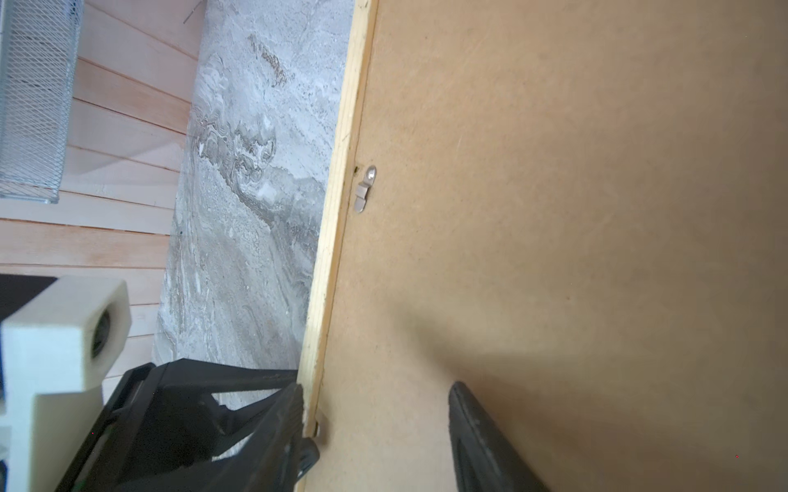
The TCP must translate sideways to align with the brown backing board at (x=562, y=265), by 2.3 inches to the right.
As far as I can tell, the brown backing board at (x=562, y=265) is 3.3 inches from the camera.
Along the tool axis, the small metal clip sits beyond the tool tip by 3.1 inches.
Along its own axes, the gripper should go toward the small metal clip by 0.1 inches to the left and 1.9 inches up.
In my own camera frame, to point at the brown backing board at (x=562, y=265) I have to go up.
